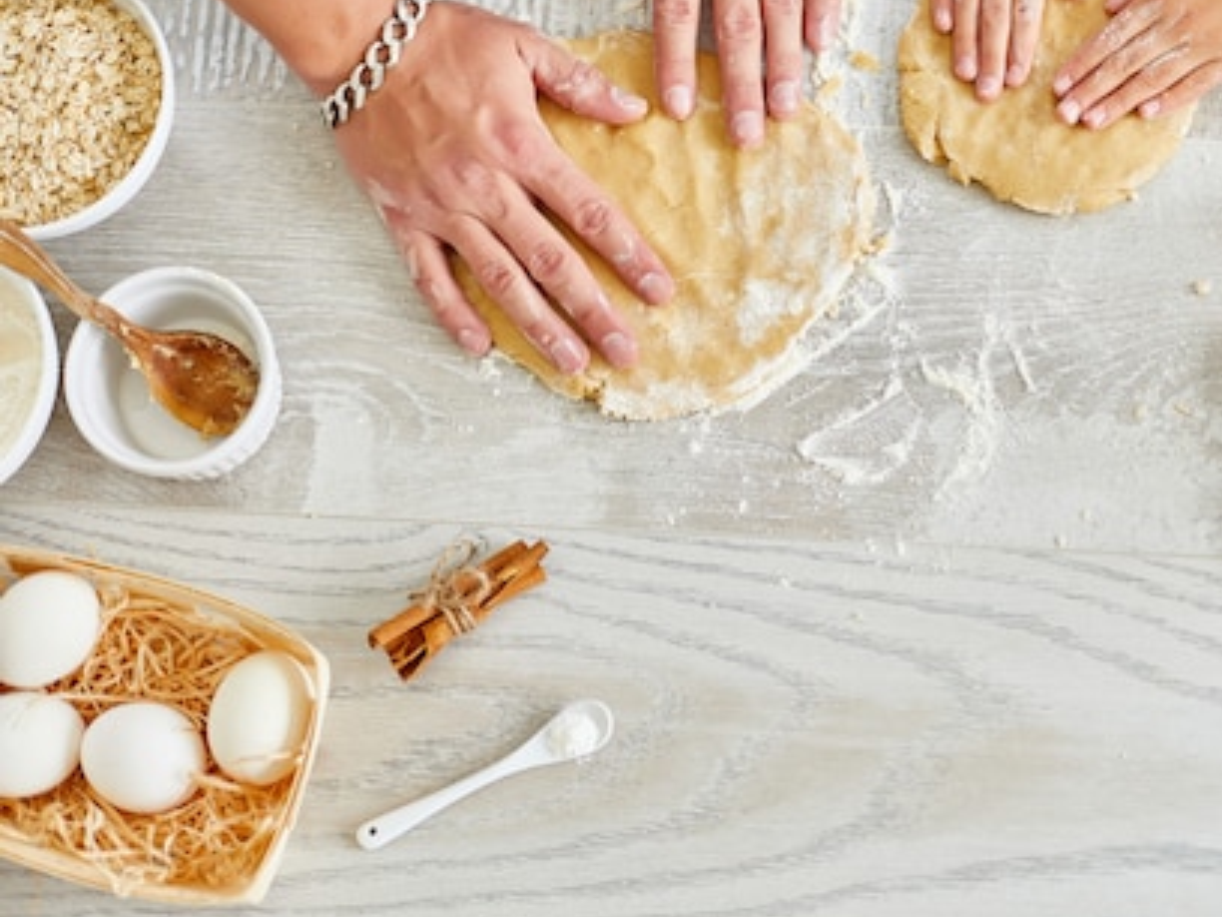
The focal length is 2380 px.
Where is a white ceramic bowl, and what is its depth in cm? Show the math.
Location: (127, 388)
Opposite edges: (127, 468), (214, 274)
Span in pixels = sqrt((214 - 127)^2 + (468 - 274)^2) = 213 px
Actual span ≈ 10.1 cm
Depth = focal length * actual span / span in pixels = 2380 * 10.1 / 213 = 112.9 cm
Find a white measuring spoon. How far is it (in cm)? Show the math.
Location: (528, 756)
Opposite edges: (360, 840), (609, 714)
Span in pixels = sqrt((609 - 360)^2 + (840 - 714)^2) = 279 px
Actual span ≈ 12.8 cm
Depth = focal length * actual span / span in pixels = 2380 * 12.8 / 279 = 109.2 cm
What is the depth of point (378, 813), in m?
1.10
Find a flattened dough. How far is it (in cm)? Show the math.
Location: (708, 244)
Opposite edges: (657, 418), (714, 58)
Span in pixels = sqrt((714 - 657)^2 + (418 - 58)^2) = 364 px
Actual span ≈ 17.4 cm
Depth = focal length * actual span / span in pixels = 2380 * 17.4 / 364 = 113.8 cm
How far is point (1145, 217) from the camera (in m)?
1.16
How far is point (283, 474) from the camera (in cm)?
113.5
